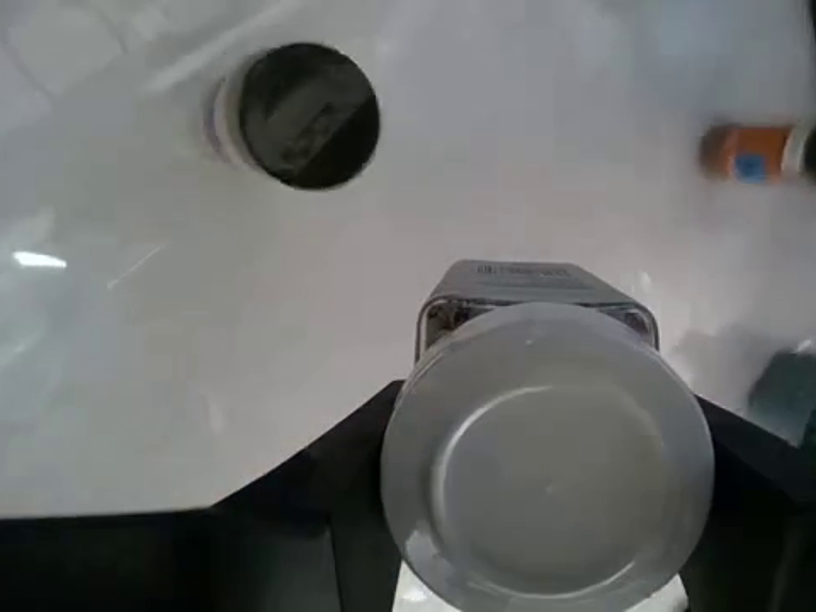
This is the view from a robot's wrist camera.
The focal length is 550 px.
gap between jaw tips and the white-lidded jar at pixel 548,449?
39 millimeters.
